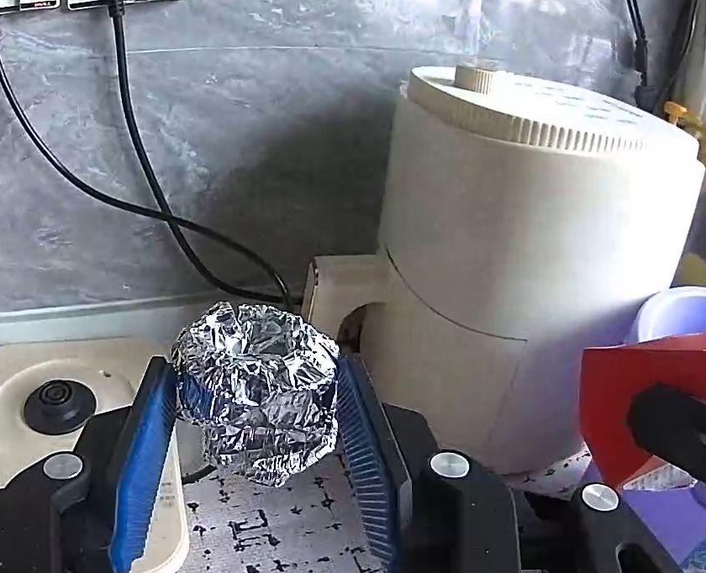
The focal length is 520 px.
- From the camera's point of view, which is nearer: the surface at (72,187) or the surface at (171,386)?
- That's the surface at (171,386).
- Can you measure the surface at (553,43) to the surface at (26,96), in metres?
- Just about 0.489 meters.
- Would you say the surface at (26,96) or the surface at (553,43) is farther from the camera?
- It's the surface at (553,43).
- How far off is the surface at (72,187) from the surface at (275,203), in metres?
- I'd say 0.169 meters.
- Can you see whether the surface at (610,110) or the surface at (362,73) is farther from the camera?
- Looks like the surface at (362,73).
- Depth of the surface at (275,203) from the viewer, in metres?
- Maybe 0.431 meters.
